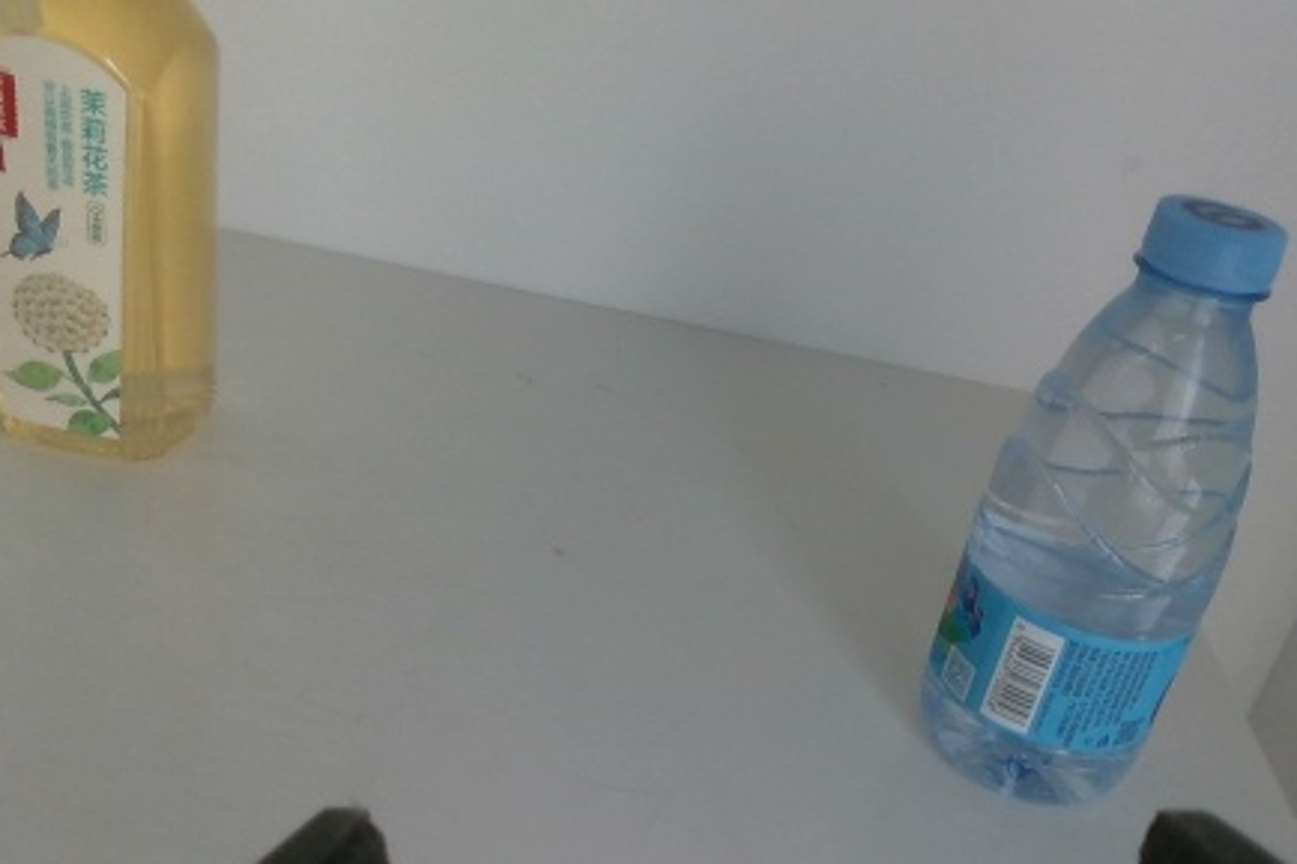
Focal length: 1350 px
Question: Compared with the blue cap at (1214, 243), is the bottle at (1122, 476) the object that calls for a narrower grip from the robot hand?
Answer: No.

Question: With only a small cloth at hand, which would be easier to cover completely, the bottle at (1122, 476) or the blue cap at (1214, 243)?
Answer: The blue cap.

